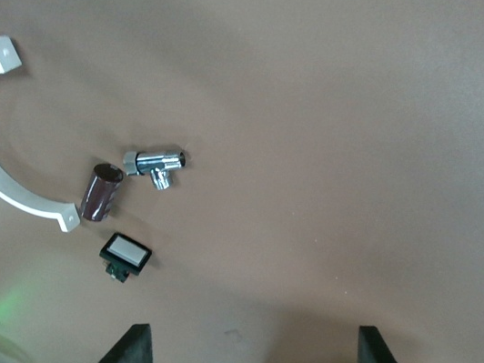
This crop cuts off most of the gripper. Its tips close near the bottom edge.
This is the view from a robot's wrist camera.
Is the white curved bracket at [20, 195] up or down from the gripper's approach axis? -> up
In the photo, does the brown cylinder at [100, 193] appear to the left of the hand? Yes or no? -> yes
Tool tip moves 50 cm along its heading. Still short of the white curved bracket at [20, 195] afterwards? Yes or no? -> no
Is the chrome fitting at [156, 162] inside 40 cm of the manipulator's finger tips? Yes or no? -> yes
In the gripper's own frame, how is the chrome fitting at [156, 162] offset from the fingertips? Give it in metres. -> left by 0.108 m, up by 0.095 m, forward by 0.189 m
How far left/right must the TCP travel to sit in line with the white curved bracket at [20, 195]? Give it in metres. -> left by 0.279 m
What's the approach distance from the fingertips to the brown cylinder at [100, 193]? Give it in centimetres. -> about 20.4 cm
